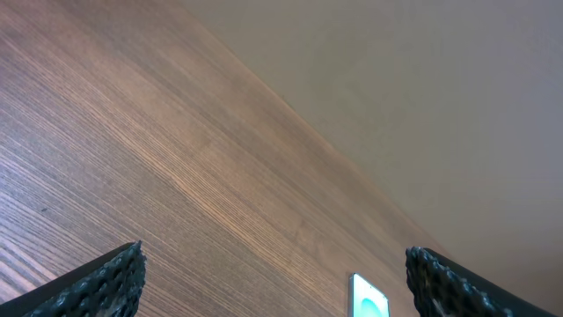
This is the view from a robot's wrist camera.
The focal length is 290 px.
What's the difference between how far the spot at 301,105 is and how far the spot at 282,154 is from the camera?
around 14.2 cm
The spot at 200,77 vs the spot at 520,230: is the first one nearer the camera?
yes
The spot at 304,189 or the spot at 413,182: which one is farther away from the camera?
the spot at 413,182
